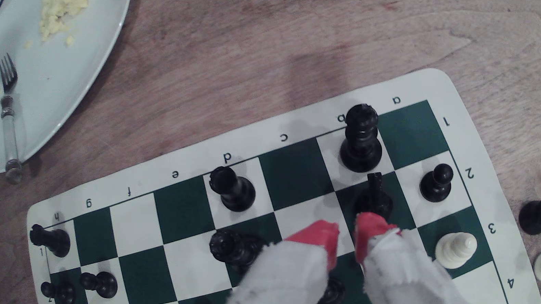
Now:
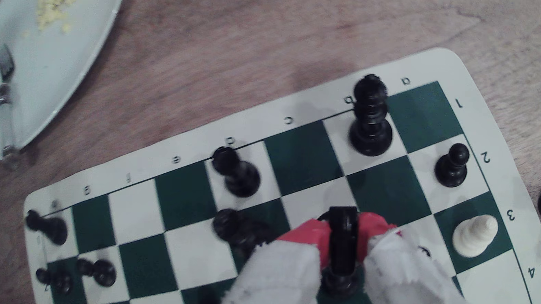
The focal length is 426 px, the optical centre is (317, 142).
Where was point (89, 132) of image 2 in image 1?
[93, 144]
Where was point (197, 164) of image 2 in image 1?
[195, 179]
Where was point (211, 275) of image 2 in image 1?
[208, 287]
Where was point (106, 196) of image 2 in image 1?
[107, 209]
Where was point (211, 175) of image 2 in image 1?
[209, 189]
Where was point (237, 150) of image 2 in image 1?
[234, 166]
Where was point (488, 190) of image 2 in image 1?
[471, 205]
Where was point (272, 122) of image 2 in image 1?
[268, 138]
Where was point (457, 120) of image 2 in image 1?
[444, 138]
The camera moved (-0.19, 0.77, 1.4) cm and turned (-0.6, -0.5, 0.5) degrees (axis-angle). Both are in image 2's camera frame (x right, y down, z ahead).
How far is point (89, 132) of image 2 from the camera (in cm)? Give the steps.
In image 1: (93, 144)
Lens distortion: too large to triangulate
Depth by eye ≈ 26.7 cm
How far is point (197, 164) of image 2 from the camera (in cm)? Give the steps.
In image 1: (195, 179)
Lens distortion: too large to triangulate
Depth by eye ≈ 24.7 cm
